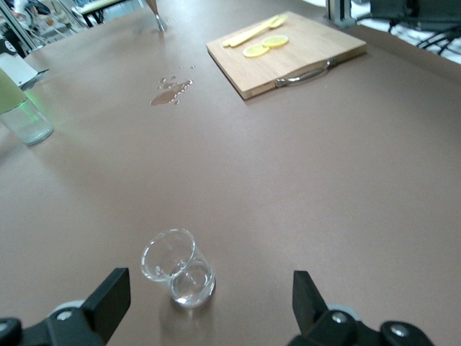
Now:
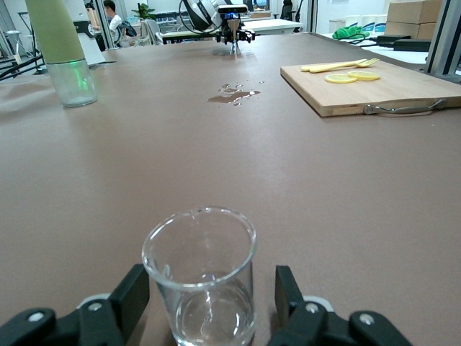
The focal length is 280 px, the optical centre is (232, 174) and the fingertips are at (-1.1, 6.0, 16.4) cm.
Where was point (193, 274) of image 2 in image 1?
[173, 266]
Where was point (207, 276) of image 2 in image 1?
[180, 264]
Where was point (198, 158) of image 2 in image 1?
[158, 170]
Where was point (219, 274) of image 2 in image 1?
[186, 260]
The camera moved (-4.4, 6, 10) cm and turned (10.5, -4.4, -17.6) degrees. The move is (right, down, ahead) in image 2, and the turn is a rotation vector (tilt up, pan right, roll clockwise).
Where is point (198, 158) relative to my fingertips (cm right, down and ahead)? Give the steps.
Match in image 1: (158, 170)
Lens distortion: small
Without the rotation = (158, 170) rotated by (-10.5, 4.4, 17.6) degrees = (177, 202)
Parallax in y = 202 − 158 = 44 px
Pixels from centre = 202 − 174 = 28 px
Depth = (focal length × move down − pixels from centre × move ahead) / parallax = (280 × 6 − 28 × 10) / 44 = (1680 − 280) / 44 = 1400 / 44 = 31.8 cm
Right of the camera = (x − centre x) × depth / focal length = (198 − 232) × 31.8 / 280 = -3.9 cm
Down from the camera = (y − centre y) × depth / focal length = (158 − 174) × 31.8 / 280 = -1.8 cm
Offset = (right, down, depth) − fingertips = (-3.9, -1.8, 31.8) − (-1.1, 6.0, 16.4) = (-2.8, -7.8, 15.4) cm
Between the fingers? no
